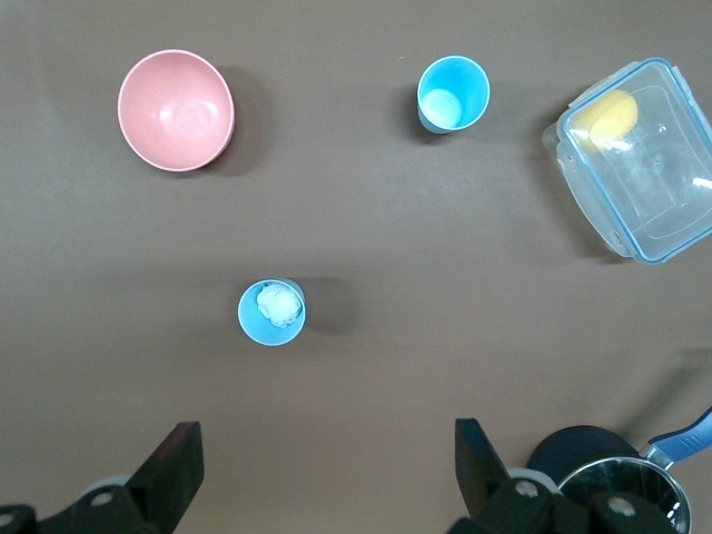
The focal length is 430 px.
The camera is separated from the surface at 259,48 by 52.5 centimeters.
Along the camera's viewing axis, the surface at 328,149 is 53.9 centimeters out.
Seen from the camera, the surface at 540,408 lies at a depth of 57.8 centimeters.
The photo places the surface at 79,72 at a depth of 53.4 centimeters.
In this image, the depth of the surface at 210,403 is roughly 58.8 centimeters.
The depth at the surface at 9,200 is 55.7 centimeters.
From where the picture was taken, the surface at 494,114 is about 52.9 centimeters away.
